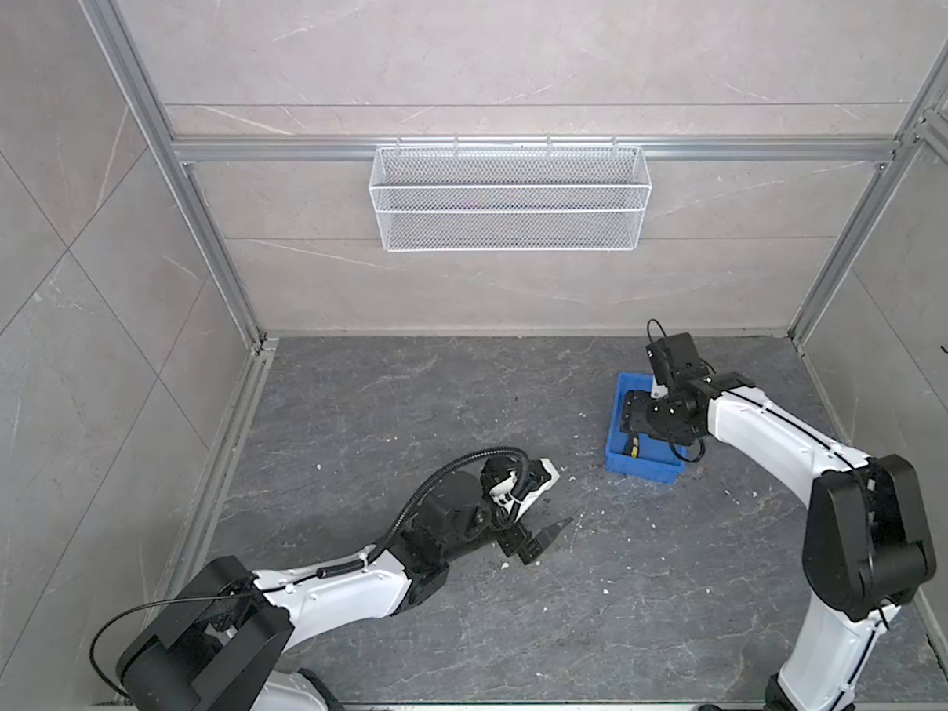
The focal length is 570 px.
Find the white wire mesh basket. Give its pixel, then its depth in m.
(419, 208), 0.959 m
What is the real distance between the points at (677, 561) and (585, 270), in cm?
58.3
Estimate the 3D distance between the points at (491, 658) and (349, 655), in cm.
20.5
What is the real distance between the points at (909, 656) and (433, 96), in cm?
109.6
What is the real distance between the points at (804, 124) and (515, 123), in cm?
47.0
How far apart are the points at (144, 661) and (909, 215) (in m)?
1.200
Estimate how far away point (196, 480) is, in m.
1.065
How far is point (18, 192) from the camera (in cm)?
66.6
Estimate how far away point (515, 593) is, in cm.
88.0
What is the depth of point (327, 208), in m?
1.032
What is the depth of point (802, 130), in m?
0.939
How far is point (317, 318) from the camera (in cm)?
124.1
